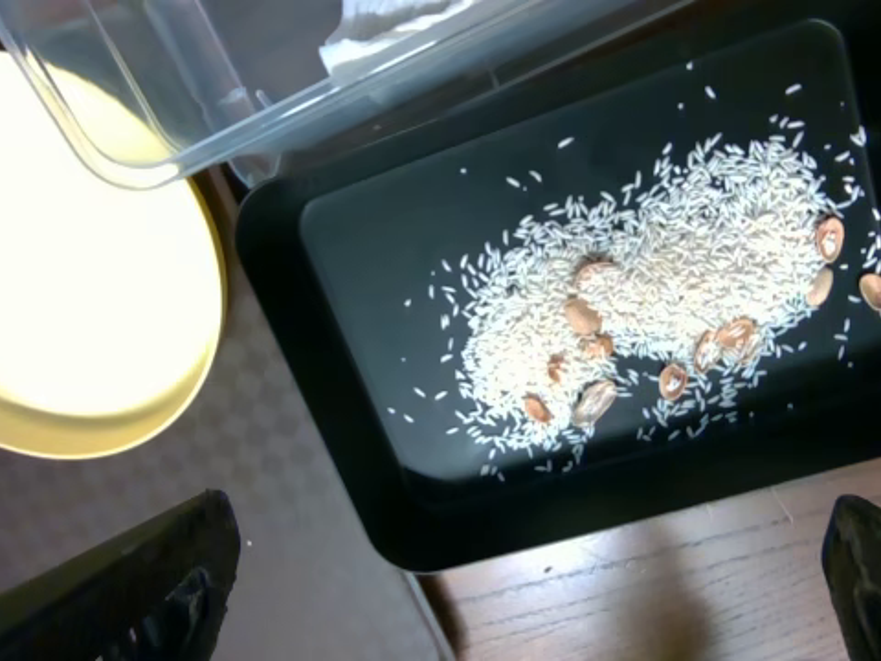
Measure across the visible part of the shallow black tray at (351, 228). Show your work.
Actual size: about 20.2 cm
Edge pixels: (567, 68), (680, 505)
Size in the image = sqrt((680 - 567)^2 + (505 - 68)^2) = 451 px
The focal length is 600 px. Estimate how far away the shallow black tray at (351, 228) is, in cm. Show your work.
Distance from the camera = focal length * actual size / size in the image = 600 * 20.2 / 451 = 26.9 cm
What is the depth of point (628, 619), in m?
0.327
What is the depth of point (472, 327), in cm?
28.4
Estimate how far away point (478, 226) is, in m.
0.271
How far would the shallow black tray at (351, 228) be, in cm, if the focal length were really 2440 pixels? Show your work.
Distance from the camera = focal length * actual size / size in the image = 2440 * 20.2 / 451 = 109.3 cm
